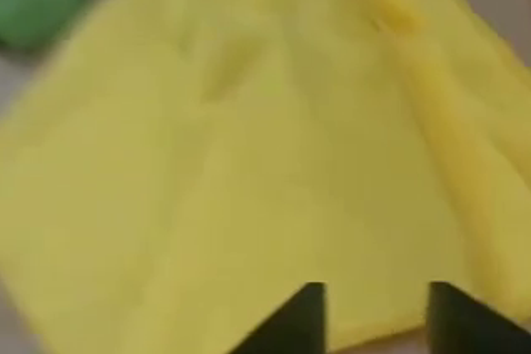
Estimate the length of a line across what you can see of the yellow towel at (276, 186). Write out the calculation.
Actual size: about 24.1 cm
Endpoints: (40, 341), (500, 40)
Size in pixels = sqrt((500 - 40)^2 + (341 - 40)^2) = 550 px
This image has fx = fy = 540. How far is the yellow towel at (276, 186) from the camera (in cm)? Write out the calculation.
Depth = focal length * actual size / size in pixels = 540 * 24.1 / 550 = 23.7 cm
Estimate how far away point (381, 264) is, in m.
0.20
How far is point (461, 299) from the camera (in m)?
0.10
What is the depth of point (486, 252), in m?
0.18
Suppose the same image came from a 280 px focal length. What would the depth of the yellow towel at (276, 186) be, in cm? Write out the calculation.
Depth = focal length * actual size / size in pixels = 280 * 24.1 / 550 = 12.3 cm
